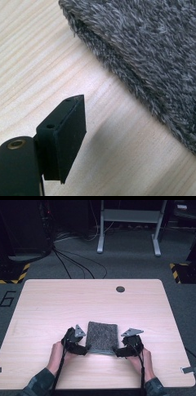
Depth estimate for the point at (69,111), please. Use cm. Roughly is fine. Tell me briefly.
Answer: Around 8 centimeters.
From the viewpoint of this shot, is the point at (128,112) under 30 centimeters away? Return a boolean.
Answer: True
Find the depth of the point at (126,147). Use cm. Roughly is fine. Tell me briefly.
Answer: About 11 centimeters from the camera.
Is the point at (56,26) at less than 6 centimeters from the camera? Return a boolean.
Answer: False
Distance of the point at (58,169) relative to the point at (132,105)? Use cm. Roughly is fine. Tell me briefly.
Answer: ~6 centimeters
